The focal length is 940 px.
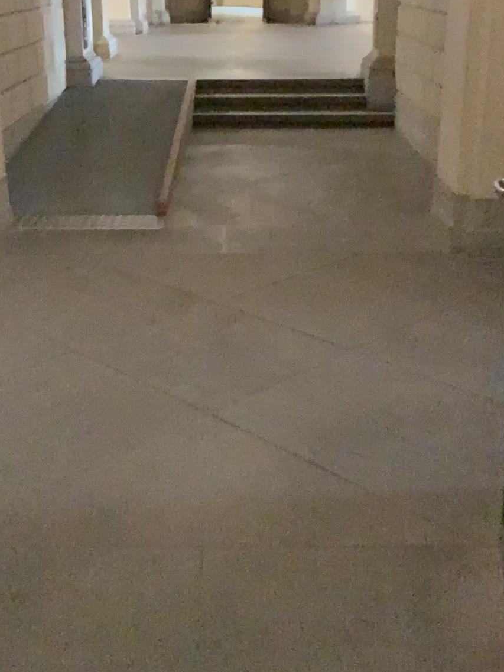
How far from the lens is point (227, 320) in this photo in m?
4.26

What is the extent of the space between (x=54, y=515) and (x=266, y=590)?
706 millimetres

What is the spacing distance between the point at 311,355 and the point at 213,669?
1.83 metres

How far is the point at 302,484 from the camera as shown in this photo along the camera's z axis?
302 centimetres

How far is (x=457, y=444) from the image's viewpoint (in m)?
3.27

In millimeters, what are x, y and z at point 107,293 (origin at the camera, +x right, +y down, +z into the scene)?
(-700, -206, 4538)

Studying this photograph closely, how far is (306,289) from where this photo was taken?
4.61 meters

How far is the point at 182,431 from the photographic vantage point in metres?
3.33

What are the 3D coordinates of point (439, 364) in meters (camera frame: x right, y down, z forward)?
(0.76, 0.11, 3.84)

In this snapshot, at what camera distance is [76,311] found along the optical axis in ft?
14.2

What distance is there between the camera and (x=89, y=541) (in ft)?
8.90

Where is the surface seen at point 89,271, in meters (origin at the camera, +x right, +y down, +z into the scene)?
(-0.83, -0.33, 4.80)

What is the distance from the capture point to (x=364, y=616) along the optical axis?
96.0 inches

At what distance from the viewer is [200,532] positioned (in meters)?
2.77
